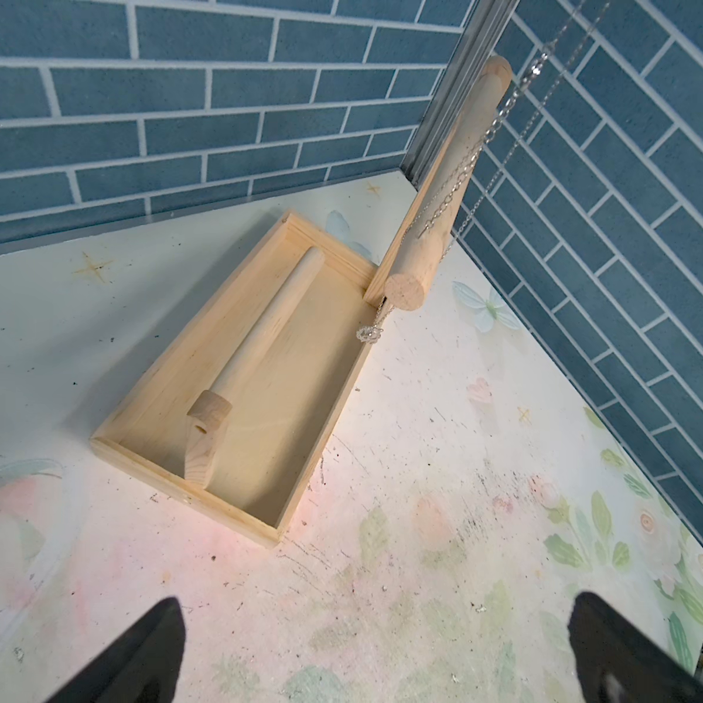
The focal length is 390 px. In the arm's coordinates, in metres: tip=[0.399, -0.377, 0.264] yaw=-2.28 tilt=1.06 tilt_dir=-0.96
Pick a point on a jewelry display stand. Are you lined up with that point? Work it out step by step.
Jewelry display stand: pixel (187, 492)
Where the gripper would land if lowered straight down: (243, 621)
Error right in the picture: about -0.055 m
Error up in the picture: about 0.074 m
Picture right, in the arm's axes = (cos(yaw), sin(yaw)) = (cos(-2.28), sin(-2.28)) = (-0.651, -0.759)
Picture up, in the arm's axes = (-sin(yaw), cos(yaw)) = (0.759, -0.651)
Move = error right * picture right + error up * picture up = -0.055 * (-0.651, -0.759) + 0.074 * (0.759, -0.651) = (0.092, -0.006) m
New position = tip + move = (0.399, -0.377) + (0.092, -0.006) = (0.491, -0.383) m
Distance to move = sqrt(0.092^2 + (-0.006)^2) = 0.092 m
Lined up (within 0.02 m)? 0.092 >= 0.02, so no
